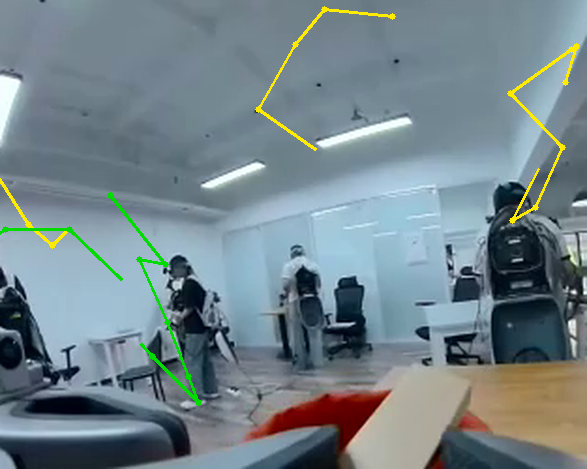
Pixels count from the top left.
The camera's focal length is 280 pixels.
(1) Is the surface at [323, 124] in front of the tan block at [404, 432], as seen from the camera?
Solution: No
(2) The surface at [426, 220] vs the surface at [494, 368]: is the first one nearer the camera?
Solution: No
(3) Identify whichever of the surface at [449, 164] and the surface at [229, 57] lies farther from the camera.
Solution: The surface at [449, 164] sits farther back.
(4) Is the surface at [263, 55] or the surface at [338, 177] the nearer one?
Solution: It looks like the surface at [263, 55] is nearer.
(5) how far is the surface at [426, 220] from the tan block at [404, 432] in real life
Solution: They're about 4.11 m apart.
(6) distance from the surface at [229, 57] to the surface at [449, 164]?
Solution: Just about 3.08 m.
